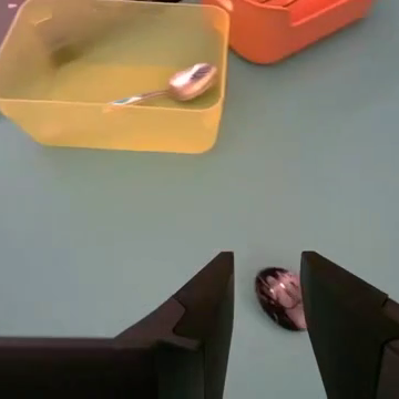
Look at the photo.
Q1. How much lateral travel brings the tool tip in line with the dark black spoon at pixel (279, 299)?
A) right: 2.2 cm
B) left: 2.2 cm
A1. A

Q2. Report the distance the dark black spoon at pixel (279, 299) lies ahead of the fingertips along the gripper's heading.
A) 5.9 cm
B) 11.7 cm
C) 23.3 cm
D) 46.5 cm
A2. B

